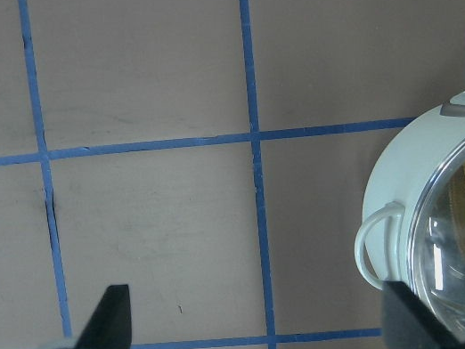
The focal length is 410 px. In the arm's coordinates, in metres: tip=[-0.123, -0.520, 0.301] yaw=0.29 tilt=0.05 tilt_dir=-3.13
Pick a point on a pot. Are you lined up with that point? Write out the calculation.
Pot: pixel (397, 198)
Going straight down, the gripper lands at: (245, 171)
Error right in the picture ≈ 0.129 m
Error up in the picture ≈ -0.007 m
Picture right, in the arm's axes = (cos(yaw), sin(yaw)) = (cos(0.29), sin(0.29)) = (0.958, 0.286)
Picture up, in the arm's axes = (-sin(yaw), cos(yaw)) = (-0.286, 0.958)
Move = error right · picture right + error up · picture up = 0.129 · (0.958, 0.286) + (-0.007) · (-0.286, 0.958) = (0.126, 0.030) m
Goal = tip + move = (-0.123, -0.520) + (0.126, 0.030) = (0.003, -0.490) m
Distance to move = √(0.126² + 0.030²) = 0.130 m
Lined up (within 0.02 m)? 0.130 ≥ 0.02, so no
